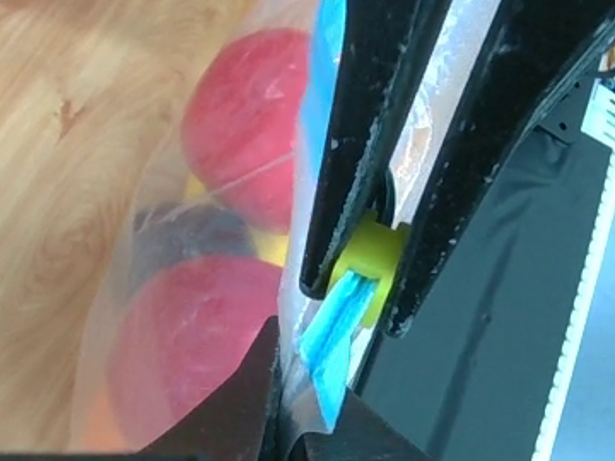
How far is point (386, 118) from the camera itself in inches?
3.11

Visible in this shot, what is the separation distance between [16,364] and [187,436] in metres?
0.262

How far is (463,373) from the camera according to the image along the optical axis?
15.57 inches

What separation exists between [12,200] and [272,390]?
0.274 metres

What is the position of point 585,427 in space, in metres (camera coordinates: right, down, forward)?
(0.174, 0.124, 0.417)

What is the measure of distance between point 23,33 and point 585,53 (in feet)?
1.161

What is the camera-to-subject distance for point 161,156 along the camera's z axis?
0.368 meters

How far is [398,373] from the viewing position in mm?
381

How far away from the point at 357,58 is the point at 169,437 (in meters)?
0.052

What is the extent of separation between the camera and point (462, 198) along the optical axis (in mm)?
80

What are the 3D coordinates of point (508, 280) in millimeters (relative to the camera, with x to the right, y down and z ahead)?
(127, 32, 426)

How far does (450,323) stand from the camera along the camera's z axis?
402 millimetres

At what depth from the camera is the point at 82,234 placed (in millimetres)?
341

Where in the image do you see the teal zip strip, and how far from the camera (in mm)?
(330, 332), 90 mm

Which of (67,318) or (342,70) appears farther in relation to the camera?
(67,318)

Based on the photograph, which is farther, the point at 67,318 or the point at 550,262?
the point at 550,262

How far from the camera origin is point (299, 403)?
9.7 cm

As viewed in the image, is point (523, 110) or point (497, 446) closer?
point (523, 110)
